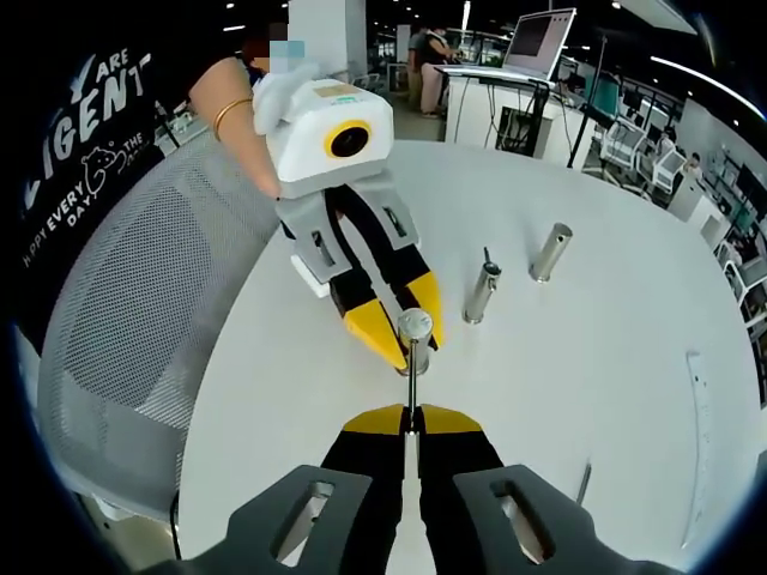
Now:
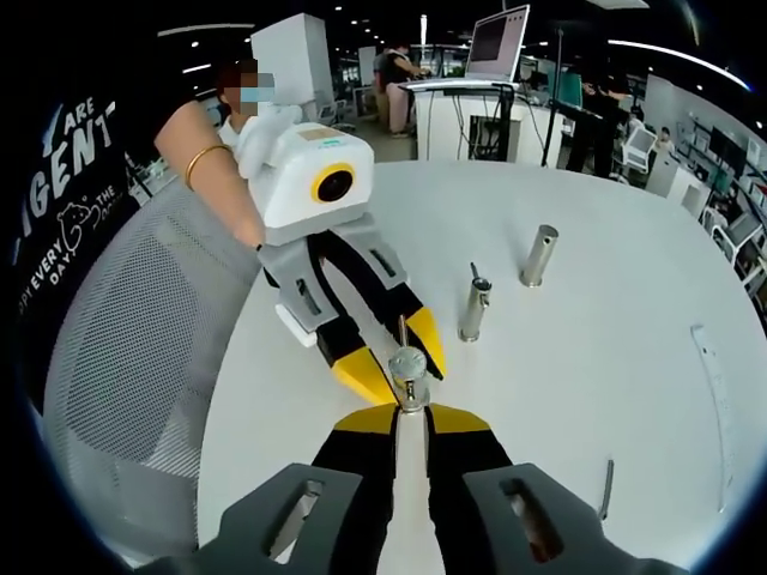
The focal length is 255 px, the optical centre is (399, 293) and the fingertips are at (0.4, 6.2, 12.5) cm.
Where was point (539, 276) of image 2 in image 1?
[548, 272]
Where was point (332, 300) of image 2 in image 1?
[347, 252]
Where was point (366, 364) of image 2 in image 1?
[375, 318]
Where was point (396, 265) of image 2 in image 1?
[407, 225]
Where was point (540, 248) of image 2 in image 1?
[553, 245]
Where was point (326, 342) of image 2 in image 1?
[338, 293]
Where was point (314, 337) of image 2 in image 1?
[327, 287]
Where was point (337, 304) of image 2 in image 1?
[351, 257]
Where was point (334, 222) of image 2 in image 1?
[351, 177]
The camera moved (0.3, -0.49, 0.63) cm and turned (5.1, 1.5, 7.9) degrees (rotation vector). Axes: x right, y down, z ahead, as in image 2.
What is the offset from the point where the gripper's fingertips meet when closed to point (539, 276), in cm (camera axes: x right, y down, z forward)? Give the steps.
Match in image 1: (548, 272)
Lens distortion: too large to triangulate
Depth by eye ~ 22.0 cm
Right of the camera ~ 13.7 cm
Down from the camera ~ -1.7 cm
From the fingertips = (right, down, depth) - fingertips = (13.7, -1.7, 22.0) - (0.4, 6.2, 12.5) = (13.3, -7.9, 9.5) cm
Between the fingers? no
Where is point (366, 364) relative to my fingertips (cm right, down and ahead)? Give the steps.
Match in image 1: (375, 318)
Lens distortion: too large to triangulate
Depth by eye ~ 13.8 cm
Right of the camera ~ -1.8 cm
Down from the camera ~ 4.0 cm
From the fingertips = (right, down, depth) - fingertips = (-1.8, 4.0, 13.8) - (0.4, 6.2, 12.5) = (-2.2, -2.2, 1.3) cm
Between the fingers? no
